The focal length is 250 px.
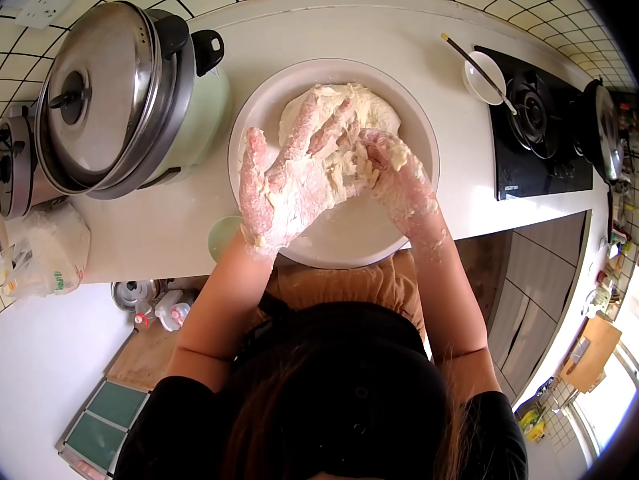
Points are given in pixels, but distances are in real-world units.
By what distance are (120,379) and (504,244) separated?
2.302 m

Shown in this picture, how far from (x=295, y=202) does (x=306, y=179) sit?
0.026 metres

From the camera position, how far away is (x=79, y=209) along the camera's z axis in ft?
1.470

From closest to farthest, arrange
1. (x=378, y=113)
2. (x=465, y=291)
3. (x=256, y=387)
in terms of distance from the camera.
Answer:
(x=256, y=387), (x=465, y=291), (x=378, y=113)

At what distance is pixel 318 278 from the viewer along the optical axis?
1.270ft

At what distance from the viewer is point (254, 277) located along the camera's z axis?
266 millimetres

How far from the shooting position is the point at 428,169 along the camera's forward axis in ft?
1.244

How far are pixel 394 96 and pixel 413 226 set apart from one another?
0.237m

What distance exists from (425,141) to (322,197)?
23.7 centimetres

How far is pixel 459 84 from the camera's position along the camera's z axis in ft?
1.340

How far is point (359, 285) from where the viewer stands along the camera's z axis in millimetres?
371

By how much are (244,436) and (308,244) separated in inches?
13.69

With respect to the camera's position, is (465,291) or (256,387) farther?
(465,291)

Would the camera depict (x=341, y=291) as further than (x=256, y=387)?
Yes

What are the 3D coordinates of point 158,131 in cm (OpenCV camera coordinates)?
(-18.6, -12.8, 22.2)

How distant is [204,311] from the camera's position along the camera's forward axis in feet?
0.876

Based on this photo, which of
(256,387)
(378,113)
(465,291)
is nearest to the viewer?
(256,387)

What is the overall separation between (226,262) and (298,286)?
0.147 metres

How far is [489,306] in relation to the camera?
1.428 meters

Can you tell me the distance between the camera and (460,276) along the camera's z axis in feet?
0.879

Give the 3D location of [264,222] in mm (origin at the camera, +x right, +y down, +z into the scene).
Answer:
(-50, -16, 217)

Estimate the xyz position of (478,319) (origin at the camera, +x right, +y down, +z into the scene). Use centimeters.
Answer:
(22.3, 10.8, 27.7)
